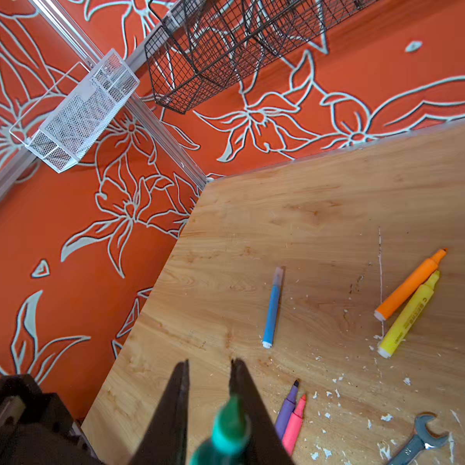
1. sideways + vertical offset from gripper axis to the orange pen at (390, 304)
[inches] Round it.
To line the gripper up with the orange pen at (390, 304) in its own frame, it should move 9 inches to the right and 6 inches down.
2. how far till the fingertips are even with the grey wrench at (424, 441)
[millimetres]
The approach-axis offset between the TCP and the grey wrench at (424, 441) is 77 millimetres.
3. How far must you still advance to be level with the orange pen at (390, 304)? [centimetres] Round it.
Along where the gripper points, the separation between its tips and the orange pen at (390, 304) is 19 centimetres.
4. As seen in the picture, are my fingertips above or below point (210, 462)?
In the picture, the fingertips are above point (210, 462).
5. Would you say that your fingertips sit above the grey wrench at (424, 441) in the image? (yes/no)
Yes.
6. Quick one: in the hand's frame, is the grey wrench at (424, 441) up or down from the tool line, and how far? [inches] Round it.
The gripper's vertical error to the grey wrench at (424, 441), expressed in its own frame, is 8 inches down.
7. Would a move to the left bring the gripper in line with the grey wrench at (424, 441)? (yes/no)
no
